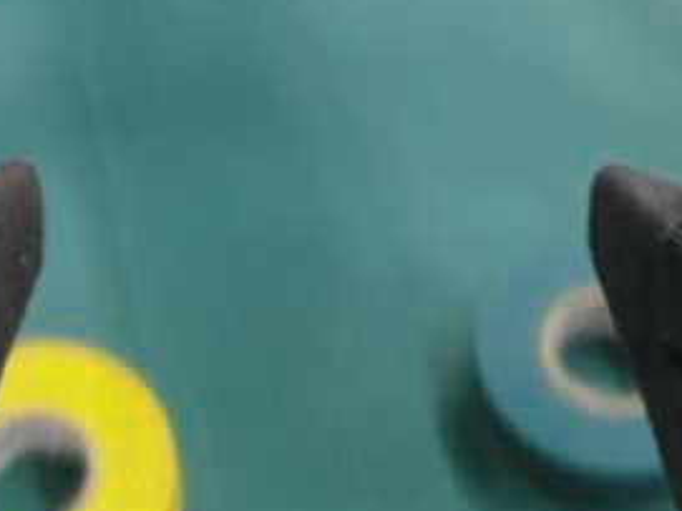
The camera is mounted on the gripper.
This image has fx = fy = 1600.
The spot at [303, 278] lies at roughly 46 centimeters from the camera.
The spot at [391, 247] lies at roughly 46 centimeters from the camera.
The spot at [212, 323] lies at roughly 45 centimeters from the camera.
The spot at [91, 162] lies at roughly 48 centimeters from the camera.
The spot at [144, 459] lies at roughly 41 centimeters from the camera.
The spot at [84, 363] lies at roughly 42 centimeters from the camera.
